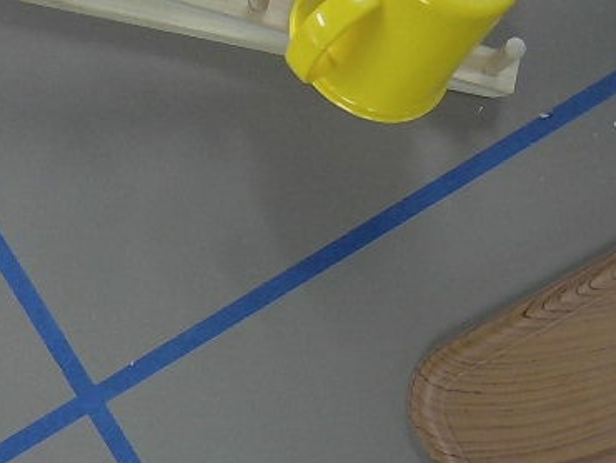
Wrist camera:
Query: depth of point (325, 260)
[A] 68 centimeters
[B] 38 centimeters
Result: B
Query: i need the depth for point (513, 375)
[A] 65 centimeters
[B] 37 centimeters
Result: B
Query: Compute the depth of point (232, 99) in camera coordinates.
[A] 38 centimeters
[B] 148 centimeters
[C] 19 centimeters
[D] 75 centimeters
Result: A
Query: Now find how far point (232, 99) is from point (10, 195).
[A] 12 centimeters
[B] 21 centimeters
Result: A
